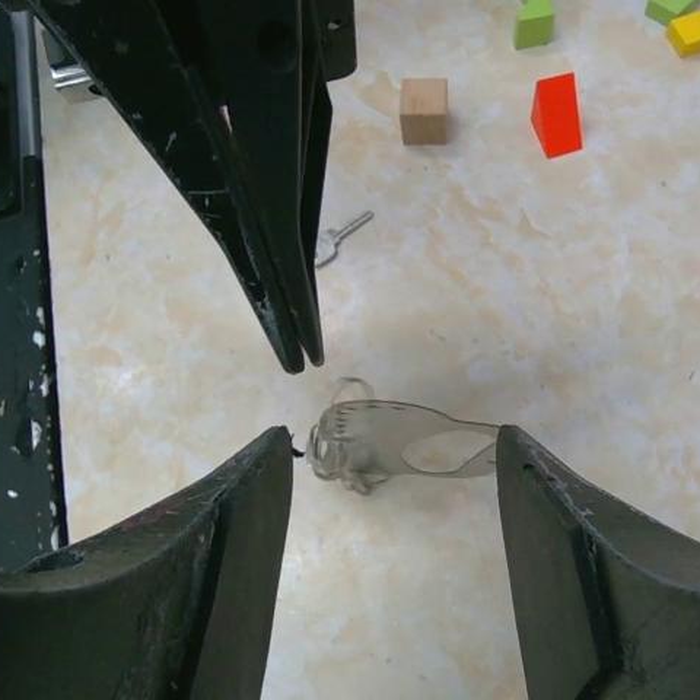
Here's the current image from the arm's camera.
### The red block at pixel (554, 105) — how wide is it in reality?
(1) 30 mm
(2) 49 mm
(1)

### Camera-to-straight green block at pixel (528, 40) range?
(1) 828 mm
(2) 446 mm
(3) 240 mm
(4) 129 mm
(2)

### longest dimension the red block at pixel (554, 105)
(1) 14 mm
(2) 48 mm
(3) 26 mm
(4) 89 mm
(2)

